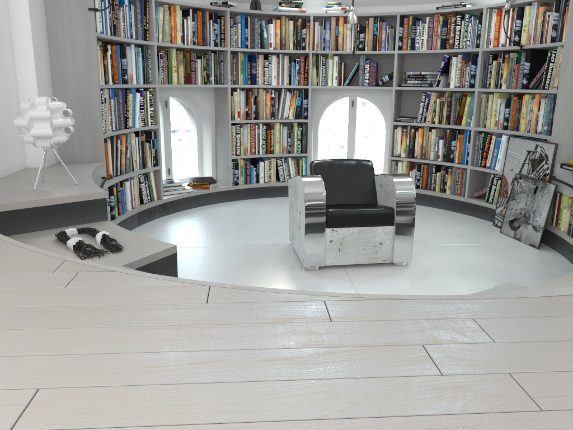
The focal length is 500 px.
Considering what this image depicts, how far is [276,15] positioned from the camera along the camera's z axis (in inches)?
216

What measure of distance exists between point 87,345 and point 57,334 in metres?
0.11

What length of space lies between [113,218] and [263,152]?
2048 millimetres

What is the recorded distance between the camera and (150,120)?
4643 millimetres

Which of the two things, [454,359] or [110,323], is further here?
[110,323]

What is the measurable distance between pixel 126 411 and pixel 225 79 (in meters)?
4.70

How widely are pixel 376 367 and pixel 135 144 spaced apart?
3857 mm

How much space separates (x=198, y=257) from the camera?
3.81 metres

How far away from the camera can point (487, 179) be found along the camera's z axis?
17.2 ft

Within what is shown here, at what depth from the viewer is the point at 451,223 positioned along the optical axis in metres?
4.84

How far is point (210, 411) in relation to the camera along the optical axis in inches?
38.1

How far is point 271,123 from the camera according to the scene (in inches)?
230

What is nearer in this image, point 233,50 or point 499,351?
point 499,351

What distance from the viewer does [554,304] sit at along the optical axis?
146cm

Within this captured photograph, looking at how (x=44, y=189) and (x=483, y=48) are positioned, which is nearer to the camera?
(x=44, y=189)

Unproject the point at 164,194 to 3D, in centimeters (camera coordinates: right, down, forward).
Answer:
(-124, -6, 507)

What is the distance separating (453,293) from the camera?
127 inches

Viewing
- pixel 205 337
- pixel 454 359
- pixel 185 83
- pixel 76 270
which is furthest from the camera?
pixel 185 83

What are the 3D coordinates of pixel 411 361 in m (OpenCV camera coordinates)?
(0.29, 0.37, 1.15)

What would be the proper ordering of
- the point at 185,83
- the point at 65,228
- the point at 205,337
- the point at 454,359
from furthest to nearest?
1. the point at 185,83
2. the point at 65,228
3. the point at 205,337
4. the point at 454,359

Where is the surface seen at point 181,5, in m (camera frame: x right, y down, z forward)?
(-1.02, -1.88, 4.80)

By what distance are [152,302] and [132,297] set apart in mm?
76

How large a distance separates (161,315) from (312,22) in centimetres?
470
